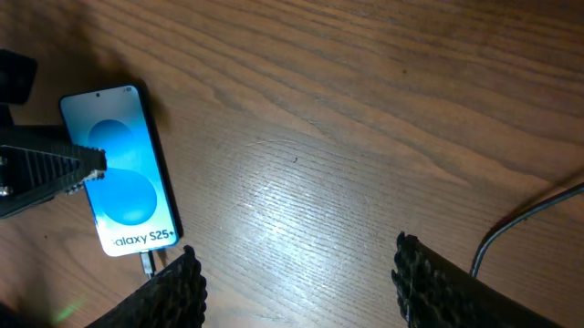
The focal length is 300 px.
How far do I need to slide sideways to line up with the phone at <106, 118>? left by 6.4 in
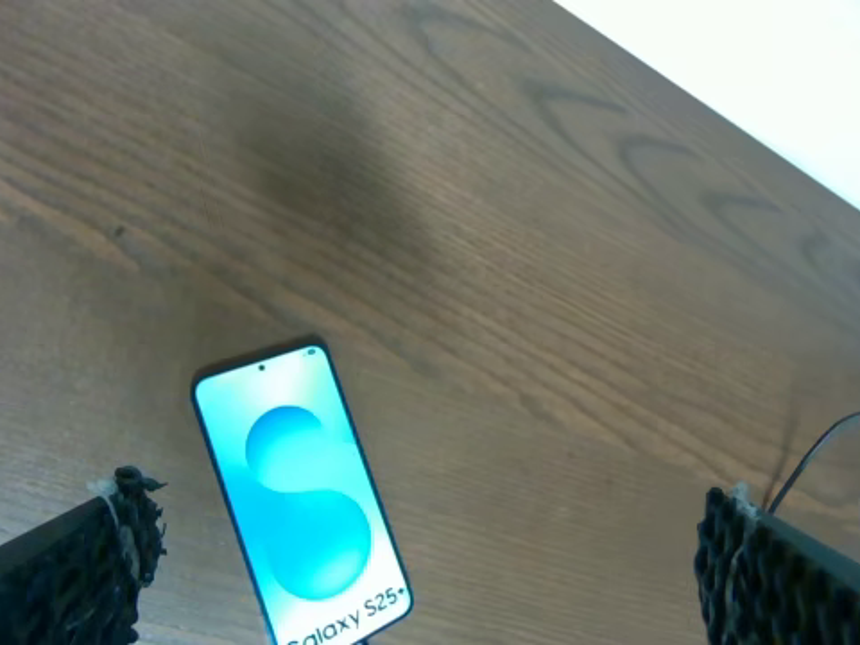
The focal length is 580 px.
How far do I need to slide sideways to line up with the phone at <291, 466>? left by 2.9 in
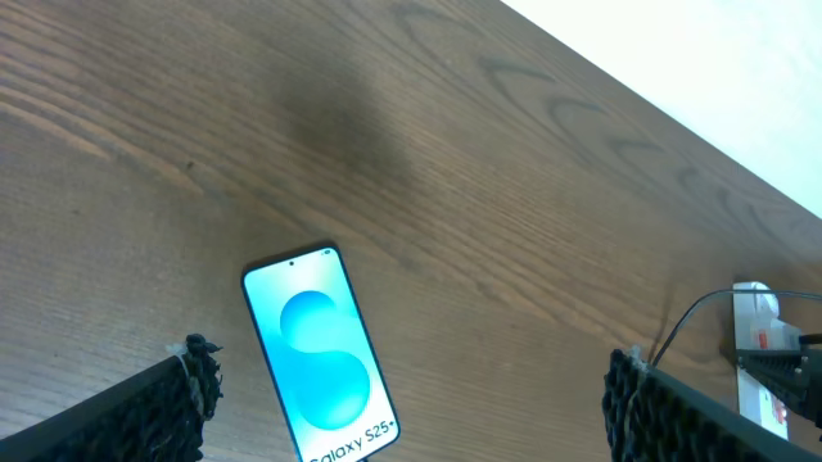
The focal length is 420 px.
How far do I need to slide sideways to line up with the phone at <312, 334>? left by 2.9 in
